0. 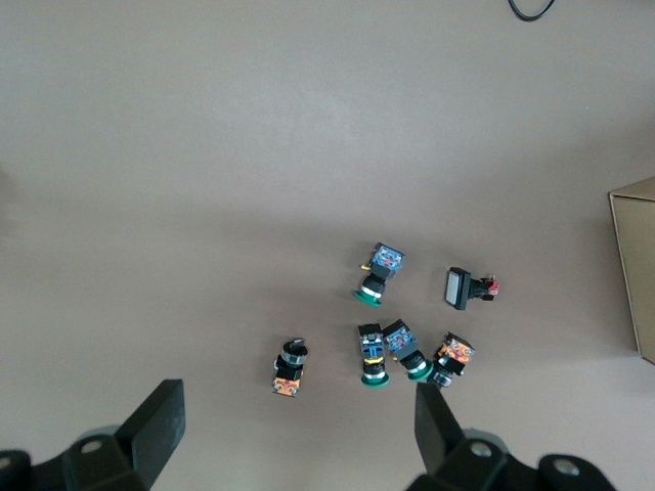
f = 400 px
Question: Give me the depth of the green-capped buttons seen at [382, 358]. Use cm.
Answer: 52.1

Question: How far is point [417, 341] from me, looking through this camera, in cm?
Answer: 55.3

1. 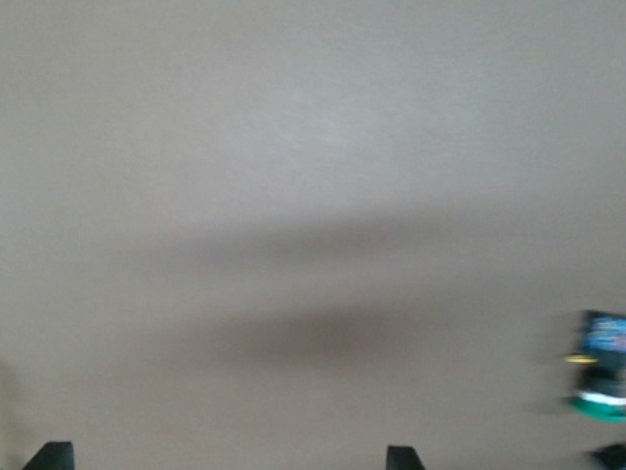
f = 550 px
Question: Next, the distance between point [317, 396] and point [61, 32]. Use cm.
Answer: 35.9

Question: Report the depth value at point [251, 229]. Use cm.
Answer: 43.5

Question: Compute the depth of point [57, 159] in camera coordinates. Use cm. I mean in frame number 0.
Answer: 49.8

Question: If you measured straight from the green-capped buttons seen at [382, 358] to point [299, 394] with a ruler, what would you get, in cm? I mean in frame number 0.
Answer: 13.9

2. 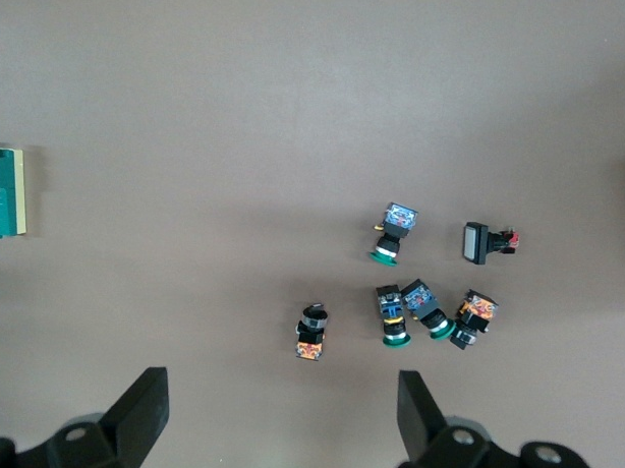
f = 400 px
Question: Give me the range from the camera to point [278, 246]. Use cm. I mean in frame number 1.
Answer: 43.5

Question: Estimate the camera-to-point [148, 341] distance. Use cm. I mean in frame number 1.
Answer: 44.8

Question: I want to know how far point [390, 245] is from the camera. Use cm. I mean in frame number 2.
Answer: 50.7

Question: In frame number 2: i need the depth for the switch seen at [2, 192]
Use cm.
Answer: 52.9

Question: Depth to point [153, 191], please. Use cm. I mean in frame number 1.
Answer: 43.4

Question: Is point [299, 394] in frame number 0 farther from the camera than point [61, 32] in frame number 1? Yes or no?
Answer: Yes

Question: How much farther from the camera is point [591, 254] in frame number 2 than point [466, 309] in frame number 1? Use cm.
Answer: 7.5

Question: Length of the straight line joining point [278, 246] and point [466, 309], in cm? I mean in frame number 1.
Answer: 15.7

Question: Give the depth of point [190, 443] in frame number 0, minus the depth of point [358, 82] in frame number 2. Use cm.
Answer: 8.9

